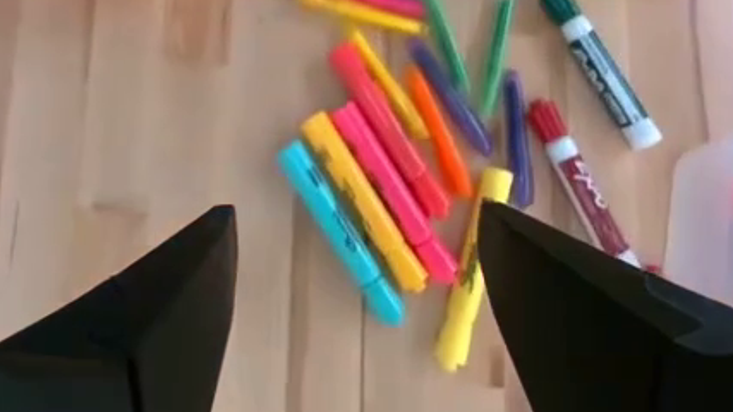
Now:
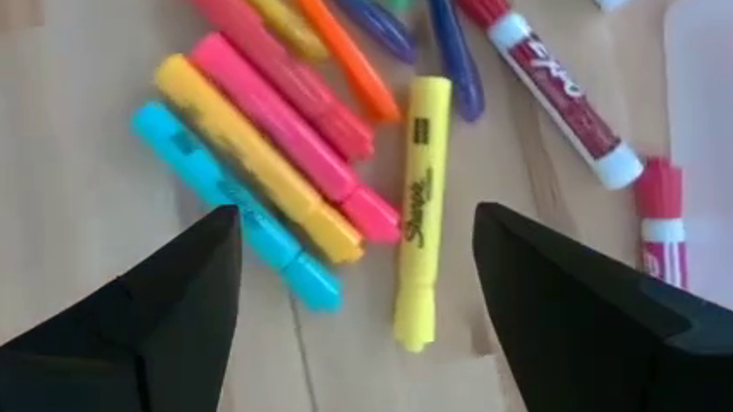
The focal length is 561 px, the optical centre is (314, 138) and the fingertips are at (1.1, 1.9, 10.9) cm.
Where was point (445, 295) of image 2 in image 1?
[478, 334]
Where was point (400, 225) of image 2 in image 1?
[457, 273]
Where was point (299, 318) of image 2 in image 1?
[365, 326]
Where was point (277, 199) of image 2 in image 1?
[371, 234]
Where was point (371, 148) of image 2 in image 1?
[447, 212]
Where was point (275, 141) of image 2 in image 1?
[379, 191]
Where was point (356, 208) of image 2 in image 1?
[427, 253]
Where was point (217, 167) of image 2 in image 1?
[333, 200]
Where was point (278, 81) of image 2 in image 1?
[390, 148]
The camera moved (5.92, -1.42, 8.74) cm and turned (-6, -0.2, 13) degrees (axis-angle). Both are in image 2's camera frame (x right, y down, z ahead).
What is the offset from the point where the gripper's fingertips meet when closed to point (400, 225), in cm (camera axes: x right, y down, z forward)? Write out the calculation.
In image 1: (457, 273)
Lens distortion: small
Corrected for the turn = (457, 273) rotated by (6, 0.2, -13) degrees = (476, 178)
Parallax in x = 476 - 400 = 76 px
Pixels from centre = 476 - 314 = 162 px
Depth = (focal length · move right - pixels from centre · move ahead) / parallax = (561 · 5.92 - 162 · 8.74) / 76 = (3321.12 - 1415.88) / 76 = 1905.24 / 76 = 25.1 cm
Right of the camera = (x - centre x) · depth / focal length = (400 - 314) · 25.1 / 561 = 3.8 cm
Down from the camera = (y - centre y) · depth / focal length = (225 - 138) · 25.1 / 561 = 3.9 cm
Offset = (right, down, depth) - fingertips = (3.8, 3.9, 25.1) - (1.1, 1.9, 10.9) = (2.7, 2.0, 14.2) cm
Is that point where the fingertips would close? no
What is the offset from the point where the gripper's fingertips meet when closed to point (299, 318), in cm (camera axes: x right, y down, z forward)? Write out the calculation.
In image 1: (365, 326)
Lens distortion: small
Corrected for the turn = (365, 326) rotated by (6, 0.2, -13) degrees = (399, 247)
Parallax in x = 399 - 299 = 100 px
Pixels from centre = 399 - 314 = 85 px
Depth = (focal length · move right - pixels from centre · move ahead) / parallax = (561 · 5.92 - 85 · 8.74) / 100 = (3321.12 - 742.9) / 100 = 2578.22 / 100 = 25.8 cm
Right of the camera = (x - centre x) · depth / focal length = (299 - 314) · 25.8 / 561 = -0.7 cm
Down from the camera = (y - centre y) · depth / focal length = (318 - 138) · 25.8 / 561 = 8.3 cm
Offset = (right, down, depth) - fingertips = (-0.7, 8.3, 25.8) - (1.1, 1.9, 10.9) = (-1.8, 6.4, 14.9) cm
Is that point where the fingertips would close? no
